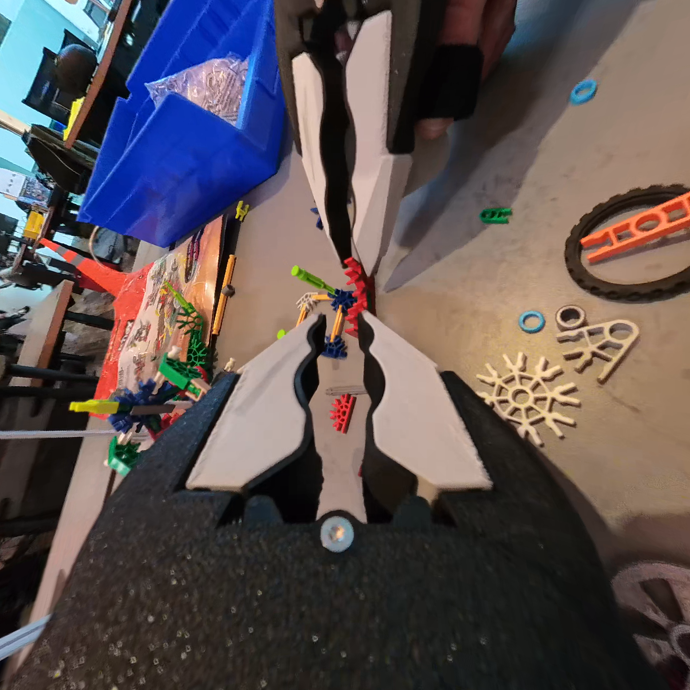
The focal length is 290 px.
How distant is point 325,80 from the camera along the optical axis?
5.30 inches

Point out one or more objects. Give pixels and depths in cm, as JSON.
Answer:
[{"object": "grey rod", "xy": [345, 390], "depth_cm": 18.0}, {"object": "strip", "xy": [361, 296], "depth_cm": 18.0}, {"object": "small red connector", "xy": [343, 413], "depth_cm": 17.8}]

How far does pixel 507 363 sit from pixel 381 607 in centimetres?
11.2

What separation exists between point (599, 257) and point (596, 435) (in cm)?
7.0

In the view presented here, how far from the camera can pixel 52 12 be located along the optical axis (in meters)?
4.505

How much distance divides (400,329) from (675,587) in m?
0.134

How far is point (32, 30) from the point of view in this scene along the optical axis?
4.378m

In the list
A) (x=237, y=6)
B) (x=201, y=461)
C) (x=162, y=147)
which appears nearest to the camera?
(x=201, y=461)

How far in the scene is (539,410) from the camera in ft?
0.386

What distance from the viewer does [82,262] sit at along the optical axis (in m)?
2.673

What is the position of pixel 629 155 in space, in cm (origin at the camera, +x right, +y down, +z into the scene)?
(12.0, -8.0, 12.5)

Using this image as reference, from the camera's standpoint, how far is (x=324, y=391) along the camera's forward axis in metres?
0.195

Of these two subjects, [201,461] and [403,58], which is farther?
[403,58]

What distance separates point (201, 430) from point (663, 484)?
146 mm

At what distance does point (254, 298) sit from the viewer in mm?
272

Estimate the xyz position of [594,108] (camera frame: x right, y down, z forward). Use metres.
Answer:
(0.115, -0.109, 0.138)

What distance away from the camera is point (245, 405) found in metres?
0.082

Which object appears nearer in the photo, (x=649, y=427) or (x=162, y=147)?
(x=649, y=427)
